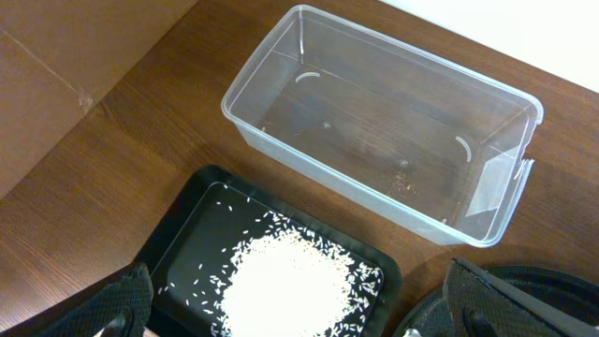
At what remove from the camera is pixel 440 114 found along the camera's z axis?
0.42m

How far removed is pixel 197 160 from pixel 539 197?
460 millimetres

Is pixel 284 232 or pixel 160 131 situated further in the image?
pixel 160 131

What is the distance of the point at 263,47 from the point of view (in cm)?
36.7

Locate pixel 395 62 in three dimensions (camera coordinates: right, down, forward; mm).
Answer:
(121, -137, 386)

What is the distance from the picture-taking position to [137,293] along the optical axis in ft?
0.29

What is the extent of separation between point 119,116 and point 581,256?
0.65 m

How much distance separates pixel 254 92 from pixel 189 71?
0.15m

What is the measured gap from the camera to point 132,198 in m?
0.41

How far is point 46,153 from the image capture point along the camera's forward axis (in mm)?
430

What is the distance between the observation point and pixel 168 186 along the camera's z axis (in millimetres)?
411

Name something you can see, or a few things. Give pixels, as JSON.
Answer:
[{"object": "clear tub", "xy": [375, 122]}]

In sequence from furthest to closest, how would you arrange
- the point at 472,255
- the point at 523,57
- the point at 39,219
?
1. the point at 523,57
2. the point at 39,219
3. the point at 472,255

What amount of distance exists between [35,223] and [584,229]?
0.70m

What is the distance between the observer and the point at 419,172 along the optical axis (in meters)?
0.41

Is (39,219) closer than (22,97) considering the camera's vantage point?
No

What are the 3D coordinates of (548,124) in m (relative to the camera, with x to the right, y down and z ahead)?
(0.356, -0.065, 0.430)

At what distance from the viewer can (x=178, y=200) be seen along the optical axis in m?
0.37
